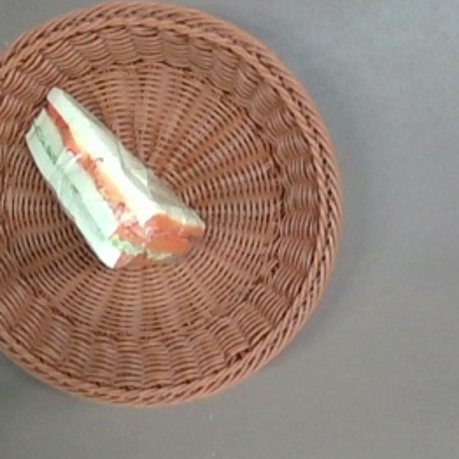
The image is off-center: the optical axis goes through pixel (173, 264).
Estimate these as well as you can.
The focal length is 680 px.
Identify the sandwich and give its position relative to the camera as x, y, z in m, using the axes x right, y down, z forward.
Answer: [-0.042, -0.055, 0.437]
